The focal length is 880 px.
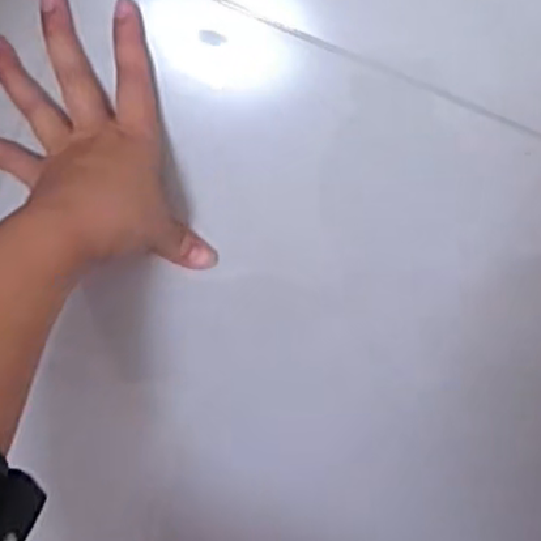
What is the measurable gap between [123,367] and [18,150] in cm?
14.0

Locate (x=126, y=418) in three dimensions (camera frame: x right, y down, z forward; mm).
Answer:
(-86, 87, 543)

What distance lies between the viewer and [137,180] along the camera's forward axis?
17.45 inches

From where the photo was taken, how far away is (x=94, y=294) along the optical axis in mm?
518

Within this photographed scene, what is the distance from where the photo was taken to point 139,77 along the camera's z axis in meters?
0.483

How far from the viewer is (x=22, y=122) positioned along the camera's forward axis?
19.45 inches

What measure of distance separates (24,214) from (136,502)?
0.216m

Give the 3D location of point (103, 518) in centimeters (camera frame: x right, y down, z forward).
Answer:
(-9.9, 14.7, 55.1)

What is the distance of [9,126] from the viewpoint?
497 millimetres

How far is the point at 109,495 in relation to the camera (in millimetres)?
550

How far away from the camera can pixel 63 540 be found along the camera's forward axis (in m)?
0.547

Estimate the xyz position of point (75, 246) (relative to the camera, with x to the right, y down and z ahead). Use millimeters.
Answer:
(-90, -12, 412)

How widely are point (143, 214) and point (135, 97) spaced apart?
0.248 feet

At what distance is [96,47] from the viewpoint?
495mm

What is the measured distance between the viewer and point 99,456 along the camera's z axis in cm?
54.4
